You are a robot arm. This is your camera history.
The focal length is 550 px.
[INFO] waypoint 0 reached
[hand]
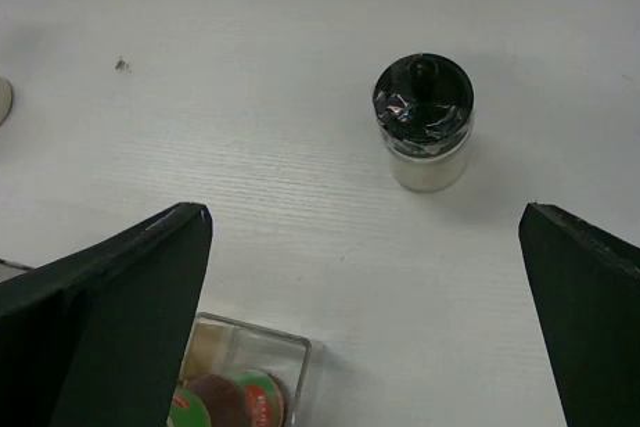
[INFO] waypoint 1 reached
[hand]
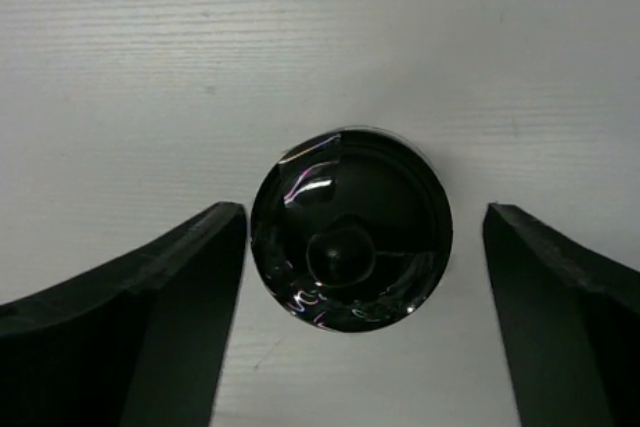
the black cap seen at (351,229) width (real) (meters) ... 0.06
